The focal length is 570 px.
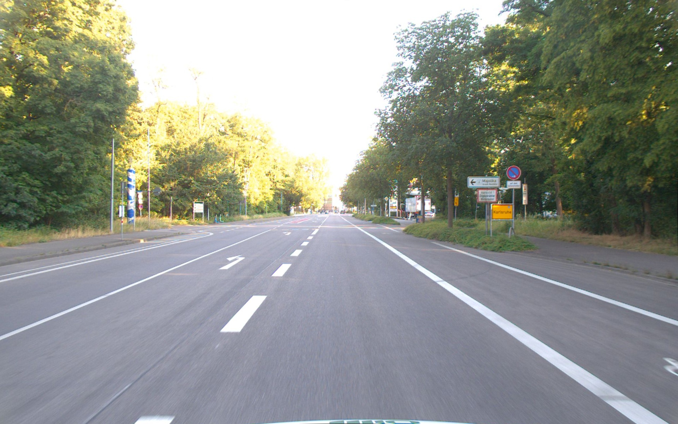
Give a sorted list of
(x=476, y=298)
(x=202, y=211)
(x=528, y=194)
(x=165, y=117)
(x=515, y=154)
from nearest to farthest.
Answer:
(x=476, y=298) → (x=528, y=194) → (x=515, y=154) → (x=202, y=211) → (x=165, y=117)

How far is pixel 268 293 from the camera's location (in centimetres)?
1075

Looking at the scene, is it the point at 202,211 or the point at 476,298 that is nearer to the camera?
the point at 476,298

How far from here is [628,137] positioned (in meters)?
19.1

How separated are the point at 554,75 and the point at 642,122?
362cm

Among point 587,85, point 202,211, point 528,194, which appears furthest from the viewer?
point 202,211

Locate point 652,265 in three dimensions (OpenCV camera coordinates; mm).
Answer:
(9092, 1595, 16834)

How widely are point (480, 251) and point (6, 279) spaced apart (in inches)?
668

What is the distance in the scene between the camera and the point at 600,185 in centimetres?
3020

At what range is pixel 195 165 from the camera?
219 feet

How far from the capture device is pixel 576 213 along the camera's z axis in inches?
1359

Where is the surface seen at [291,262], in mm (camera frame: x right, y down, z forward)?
(-1593, 1535, 17121)

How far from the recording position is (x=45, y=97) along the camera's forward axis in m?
30.3

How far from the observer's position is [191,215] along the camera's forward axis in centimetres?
6855

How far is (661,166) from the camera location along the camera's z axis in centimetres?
1871

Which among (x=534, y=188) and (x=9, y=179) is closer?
(x=9, y=179)

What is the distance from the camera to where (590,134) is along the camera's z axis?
66.9ft

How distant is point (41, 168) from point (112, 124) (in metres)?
4.57

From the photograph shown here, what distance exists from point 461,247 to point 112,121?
19.6 metres

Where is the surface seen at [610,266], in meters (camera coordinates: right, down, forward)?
(7.96, 1.64, 17.05)

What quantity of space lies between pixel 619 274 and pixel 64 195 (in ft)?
98.7

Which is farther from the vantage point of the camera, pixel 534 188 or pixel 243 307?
pixel 534 188

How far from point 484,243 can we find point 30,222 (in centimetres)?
2353
